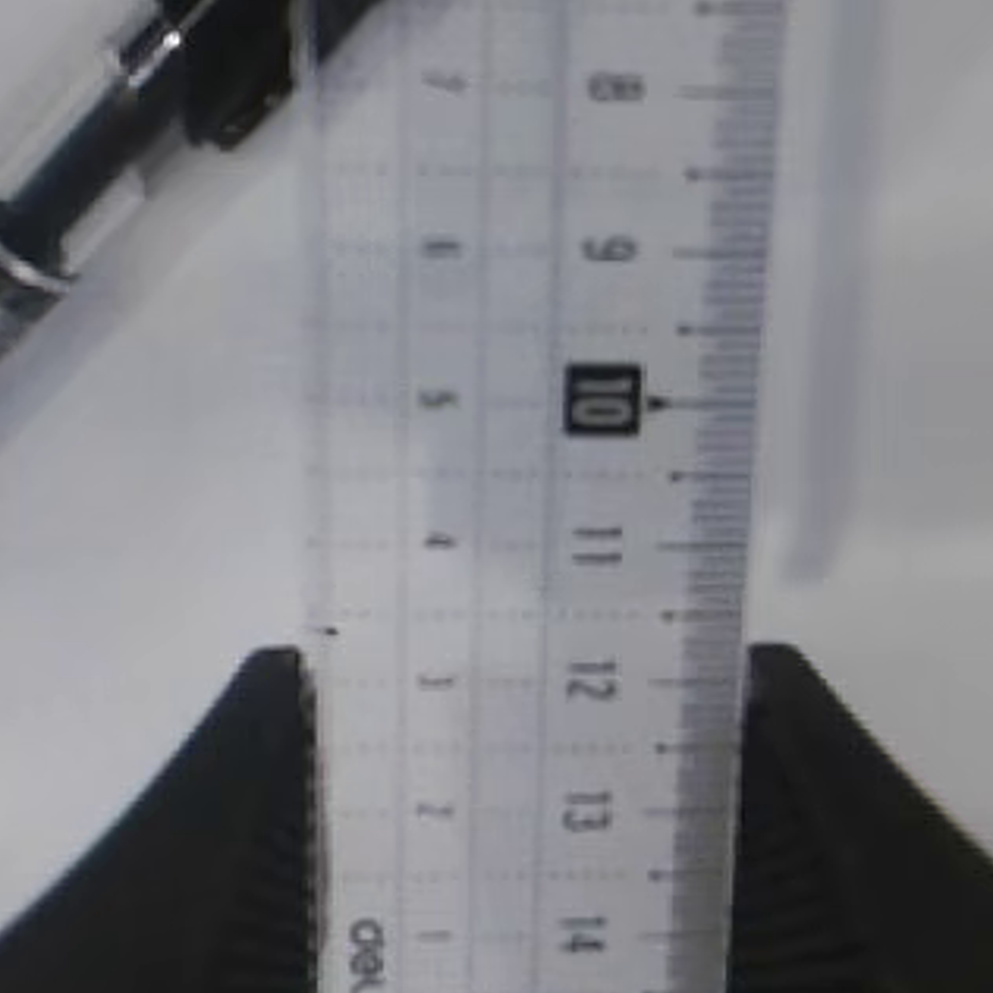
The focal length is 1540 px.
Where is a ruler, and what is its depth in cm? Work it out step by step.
Location: (545, 136)
Edge pixels: (313, 377), (755, 407)
Apparent size = √((755 - 313)² + (407 - 377)²) = 443 px
Physical size ≈ 3.0 cm
Distance from the camera = focal length · physical size / apparent size = 1540 · 3.0 / 443 = 10.4 cm
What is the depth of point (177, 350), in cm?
14.5
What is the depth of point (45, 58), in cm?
13.3
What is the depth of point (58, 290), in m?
0.135
